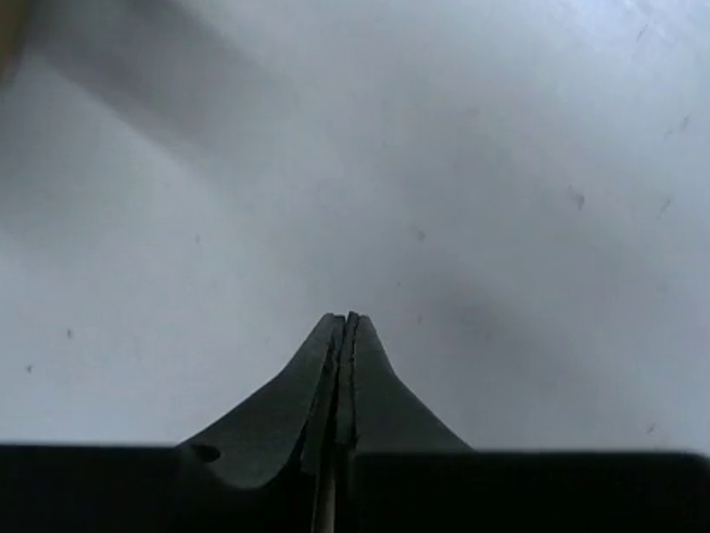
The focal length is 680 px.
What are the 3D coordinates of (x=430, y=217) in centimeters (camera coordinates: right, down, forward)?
(3.0, -1.9, 26.3)

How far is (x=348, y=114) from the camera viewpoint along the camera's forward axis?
25.8 cm

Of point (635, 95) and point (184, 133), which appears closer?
point (635, 95)

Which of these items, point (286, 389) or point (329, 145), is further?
point (329, 145)

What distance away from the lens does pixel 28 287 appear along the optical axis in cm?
32.4

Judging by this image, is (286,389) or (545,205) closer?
(286,389)

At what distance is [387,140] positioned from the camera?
10.13 inches

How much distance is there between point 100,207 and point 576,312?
207 millimetres

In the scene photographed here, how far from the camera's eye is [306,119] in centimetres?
26.3

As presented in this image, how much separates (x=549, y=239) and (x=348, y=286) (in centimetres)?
8.3

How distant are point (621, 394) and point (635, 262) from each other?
5.6 centimetres

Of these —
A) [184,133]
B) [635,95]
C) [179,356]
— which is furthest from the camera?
[179,356]

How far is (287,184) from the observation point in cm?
27.4

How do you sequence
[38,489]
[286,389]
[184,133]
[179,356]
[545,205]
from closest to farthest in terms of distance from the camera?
[38,489] < [286,389] < [545,205] < [184,133] < [179,356]

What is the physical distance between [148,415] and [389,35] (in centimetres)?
21.1

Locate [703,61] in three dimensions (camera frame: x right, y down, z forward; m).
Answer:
(0.118, -0.069, 0.221)

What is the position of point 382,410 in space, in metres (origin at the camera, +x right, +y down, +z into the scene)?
(0.004, 0.019, 0.091)

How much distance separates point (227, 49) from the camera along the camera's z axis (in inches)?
10.30

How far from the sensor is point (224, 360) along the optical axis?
12.16 inches

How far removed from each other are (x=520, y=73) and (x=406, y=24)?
0.045 metres

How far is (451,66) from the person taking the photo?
0.796 ft

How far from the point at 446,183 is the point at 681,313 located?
0.102 m

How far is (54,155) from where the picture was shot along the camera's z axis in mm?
297
